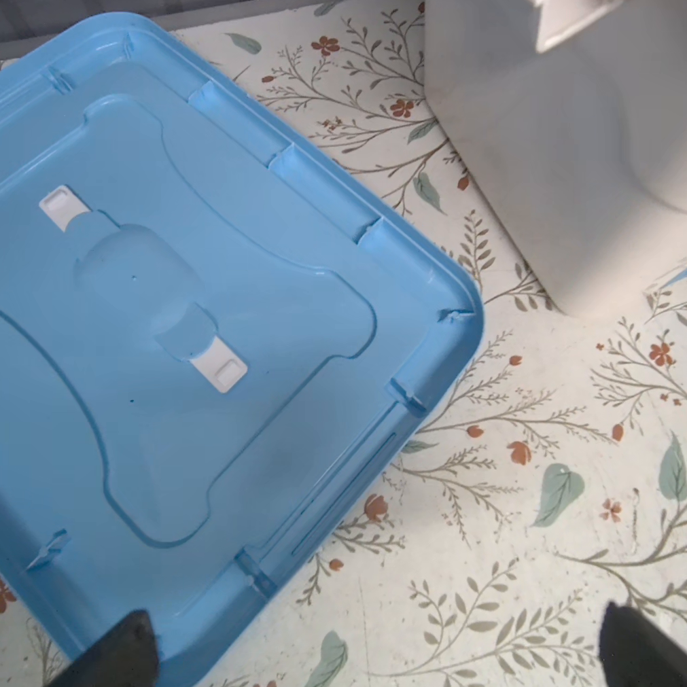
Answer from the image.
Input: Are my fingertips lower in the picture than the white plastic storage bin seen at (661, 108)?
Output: Yes.
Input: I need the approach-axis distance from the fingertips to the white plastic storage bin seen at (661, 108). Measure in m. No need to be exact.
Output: Along where the gripper points, the separation between its tips and the white plastic storage bin seen at (661, 108) is 0.09 m.
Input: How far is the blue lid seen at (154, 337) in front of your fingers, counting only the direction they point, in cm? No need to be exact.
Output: Ignoring sideways offset, the blue lid seen at (154, 337) is ahead of the fingertips along the tool axis by 17 cm.
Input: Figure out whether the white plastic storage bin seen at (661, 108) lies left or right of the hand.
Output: Relative to the gripper, the white plastic storage bin seen at (661, 108) is on the right.
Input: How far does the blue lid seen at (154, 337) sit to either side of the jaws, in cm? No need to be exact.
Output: Measured sideways from the fingers, the position of the blue lid seen at (154, 337) is 12 cm to the left.
